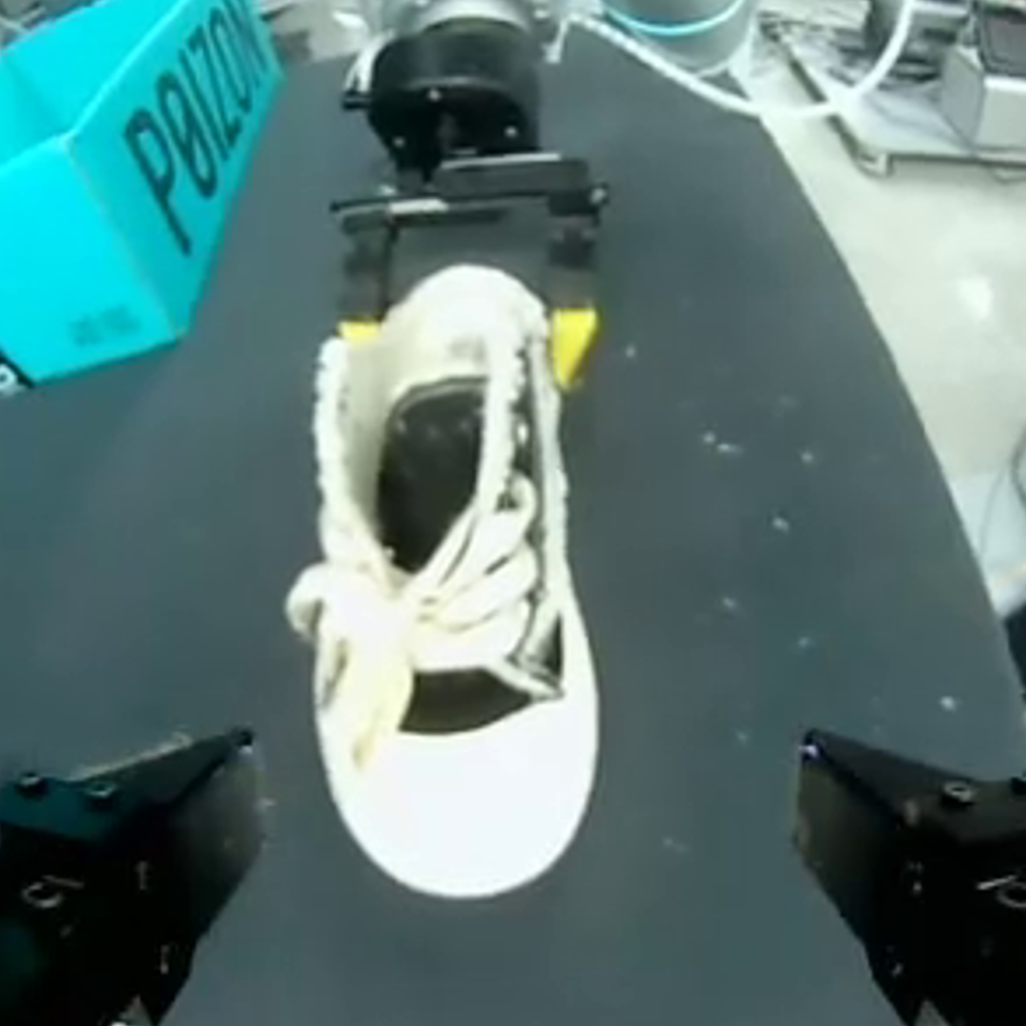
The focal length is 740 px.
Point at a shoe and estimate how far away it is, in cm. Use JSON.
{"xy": [439, 611], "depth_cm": 21.2}
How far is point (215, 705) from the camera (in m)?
0.286
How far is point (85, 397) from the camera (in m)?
0.406
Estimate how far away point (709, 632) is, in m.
0.279
